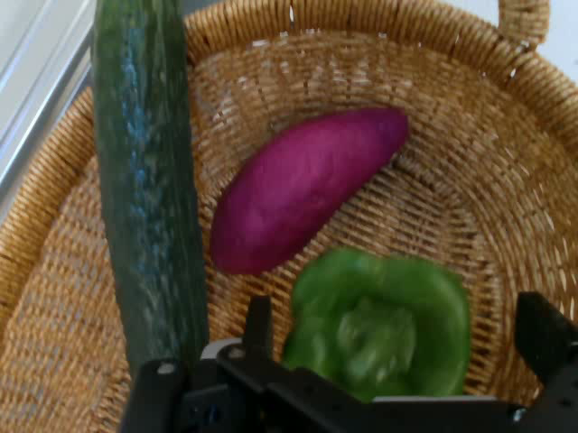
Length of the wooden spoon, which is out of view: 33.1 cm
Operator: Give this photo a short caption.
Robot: Fresh vegetables in a woven basket
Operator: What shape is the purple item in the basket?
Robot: It is a plump, elongated oval that narrows toward one end.
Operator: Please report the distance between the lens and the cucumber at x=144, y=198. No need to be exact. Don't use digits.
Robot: Eight inches.
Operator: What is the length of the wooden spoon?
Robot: 33.1 cm
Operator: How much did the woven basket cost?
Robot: The photo can't show what the basket cost, so I can't tell.
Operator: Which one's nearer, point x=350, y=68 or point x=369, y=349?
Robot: Point x=369, y=349.
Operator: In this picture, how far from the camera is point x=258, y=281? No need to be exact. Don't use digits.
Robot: Eleven inches.
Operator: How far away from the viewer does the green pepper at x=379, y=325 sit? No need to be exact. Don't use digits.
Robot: Seven inches.
